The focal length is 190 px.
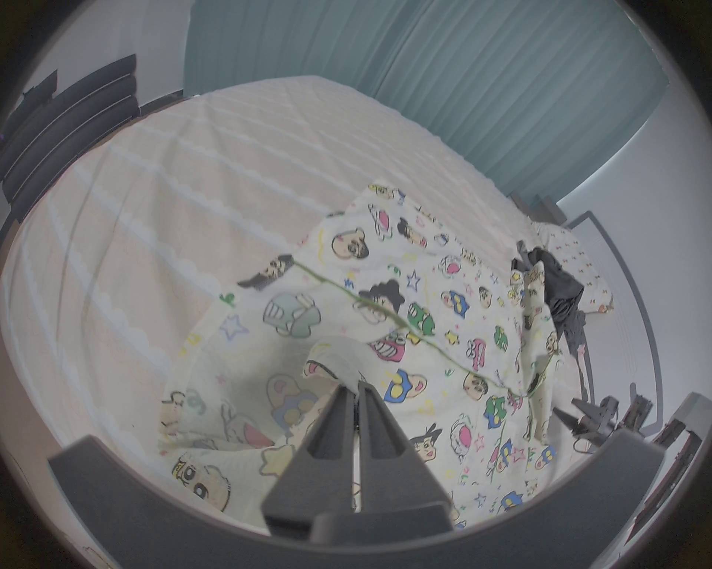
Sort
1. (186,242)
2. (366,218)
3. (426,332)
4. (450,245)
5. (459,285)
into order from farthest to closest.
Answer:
1. (450,245)
2. (459,285)
3. (366,218)
4. (426,332)
5. (186,242)

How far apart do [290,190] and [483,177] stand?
3.720 feet

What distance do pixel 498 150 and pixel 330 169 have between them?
4.807 feet

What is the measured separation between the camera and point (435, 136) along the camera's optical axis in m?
0.823

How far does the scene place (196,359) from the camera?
11.3 centimetres

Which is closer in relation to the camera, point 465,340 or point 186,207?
point 186,207

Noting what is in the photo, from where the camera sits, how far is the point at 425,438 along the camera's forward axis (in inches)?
5.91

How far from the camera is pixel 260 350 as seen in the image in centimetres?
13.8

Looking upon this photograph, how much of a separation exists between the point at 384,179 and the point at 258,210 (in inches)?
9.71

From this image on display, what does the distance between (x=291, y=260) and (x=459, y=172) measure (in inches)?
29.87

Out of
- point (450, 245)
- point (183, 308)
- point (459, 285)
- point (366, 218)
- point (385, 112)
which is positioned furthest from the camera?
point (385, 112)

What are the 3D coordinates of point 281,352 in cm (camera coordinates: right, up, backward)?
(-5.9, -5.5, -14.4)

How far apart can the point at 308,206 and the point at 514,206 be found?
137.3cm

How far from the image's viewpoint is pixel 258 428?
0.110m

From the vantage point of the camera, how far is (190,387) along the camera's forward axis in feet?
0.335

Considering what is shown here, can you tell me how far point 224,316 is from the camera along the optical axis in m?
0.136

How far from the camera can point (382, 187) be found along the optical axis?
1.043 ft

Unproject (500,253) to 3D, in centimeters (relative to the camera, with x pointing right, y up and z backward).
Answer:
(38.4, 7.9, -42.8)

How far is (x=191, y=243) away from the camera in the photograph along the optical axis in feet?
0.492

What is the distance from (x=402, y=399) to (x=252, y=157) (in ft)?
1.195

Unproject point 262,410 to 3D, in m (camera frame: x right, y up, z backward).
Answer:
(-0.068, -0.094, -0.118)

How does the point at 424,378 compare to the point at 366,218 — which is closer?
the point at 424,378

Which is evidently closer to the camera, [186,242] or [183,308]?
[183,308]
